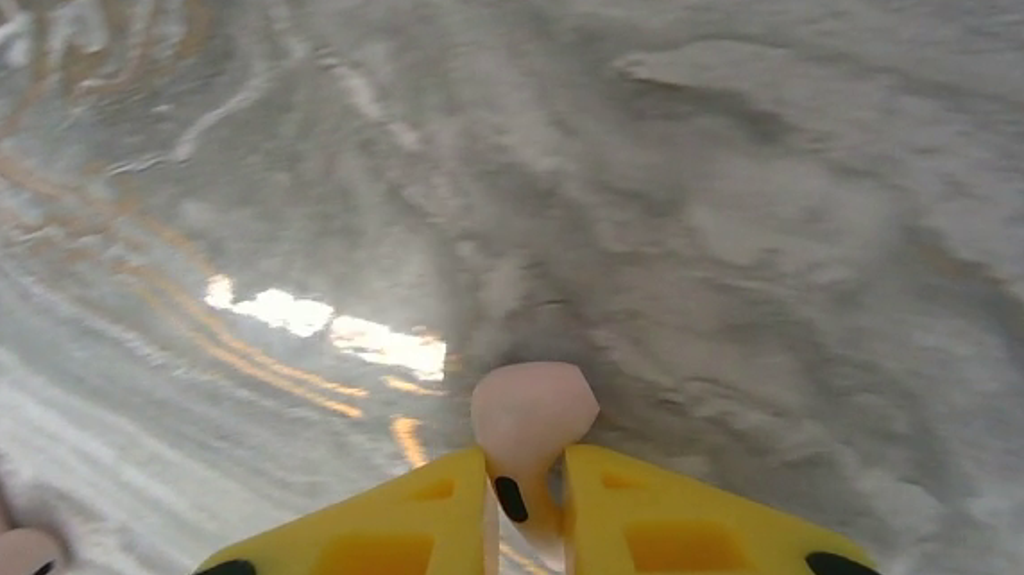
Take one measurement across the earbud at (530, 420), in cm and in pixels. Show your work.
Real size: about 2.2 cm
Edge pixels: (509, 518), (544, 363)
Size in pixels = sqrt((544 - 509)^2 + (518 - 363)^2) = 159 px
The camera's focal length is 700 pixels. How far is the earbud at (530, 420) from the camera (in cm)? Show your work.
Distance = focal length * real size / size in pixels = 700 * 2.2 / 159 = 9.7 cm
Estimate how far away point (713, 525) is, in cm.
7.0
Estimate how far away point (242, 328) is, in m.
0.104
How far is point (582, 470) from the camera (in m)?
0.083
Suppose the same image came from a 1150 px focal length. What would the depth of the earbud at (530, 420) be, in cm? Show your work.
Distance = focal length * real size / size in pixels = 1150 * 2.2 / 159 = 15.9 cm
